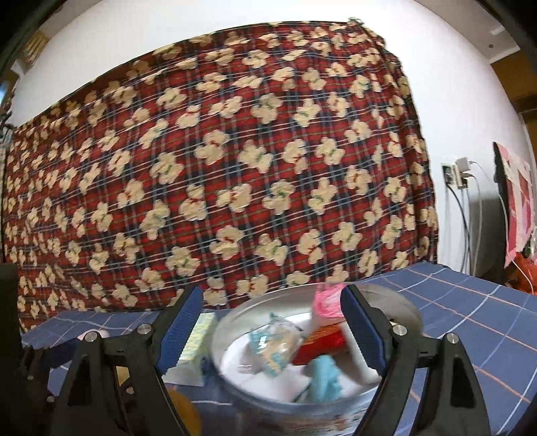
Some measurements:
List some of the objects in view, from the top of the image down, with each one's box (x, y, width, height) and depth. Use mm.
- plaid floral curtain: [3, 20, 434, 308], 428 mm
- pink object: [312, 283, 35, 43], 227 mm
- clear plastic packet: [239, 313, 64, 64], 205 mm
- red packet: [292, 324, 55, 41], 201 mm
- light blue cloth: [308, 355, 34, 48], 152 mm

